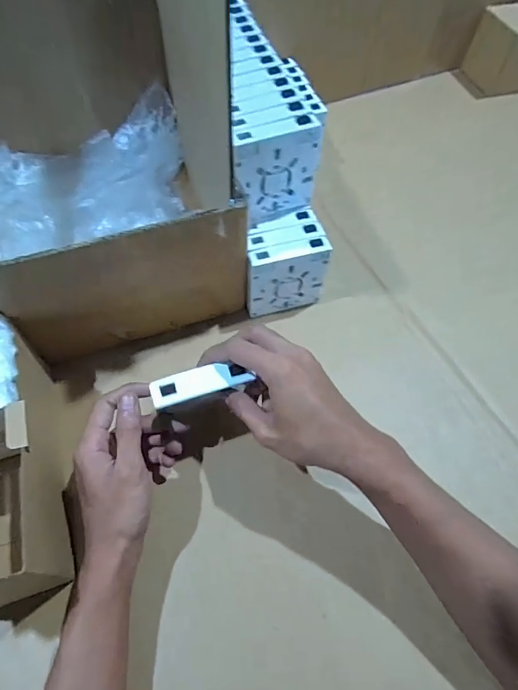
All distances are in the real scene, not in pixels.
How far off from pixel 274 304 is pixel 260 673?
34.7 cm

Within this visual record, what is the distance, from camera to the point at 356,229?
1.825 ft

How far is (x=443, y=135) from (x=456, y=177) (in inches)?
3.18

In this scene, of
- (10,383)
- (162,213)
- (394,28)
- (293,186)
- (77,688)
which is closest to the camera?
(77,688)

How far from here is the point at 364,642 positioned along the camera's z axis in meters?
0.317

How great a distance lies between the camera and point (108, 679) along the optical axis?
0.866ft

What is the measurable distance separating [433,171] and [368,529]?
511 mm

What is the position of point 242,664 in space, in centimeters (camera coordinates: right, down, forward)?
(-1.3, 25.1, 31.2)

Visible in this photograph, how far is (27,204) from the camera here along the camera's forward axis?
46.1 cm

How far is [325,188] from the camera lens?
0.617 m

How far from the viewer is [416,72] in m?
0.756

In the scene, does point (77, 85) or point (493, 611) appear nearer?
point (493, 611)

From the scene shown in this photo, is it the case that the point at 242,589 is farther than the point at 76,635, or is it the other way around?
the point at 242,589

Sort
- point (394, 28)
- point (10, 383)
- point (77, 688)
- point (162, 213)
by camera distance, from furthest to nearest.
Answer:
point (394, 28) → point (162, 213) → point (10, 383) → point (77, 688)

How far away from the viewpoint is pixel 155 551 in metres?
0.483

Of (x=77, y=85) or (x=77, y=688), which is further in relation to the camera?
(x=77, y=85)

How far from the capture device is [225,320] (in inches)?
19.15

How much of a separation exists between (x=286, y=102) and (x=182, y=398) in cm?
29.6

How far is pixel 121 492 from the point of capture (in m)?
0.296

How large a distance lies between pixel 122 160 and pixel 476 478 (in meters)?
0.536

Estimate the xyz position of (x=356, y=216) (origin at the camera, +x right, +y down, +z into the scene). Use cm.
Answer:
(13.0, -17.3, 57.5)

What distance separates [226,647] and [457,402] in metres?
0.317

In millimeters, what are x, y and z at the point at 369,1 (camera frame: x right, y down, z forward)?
(158, -494, 630)
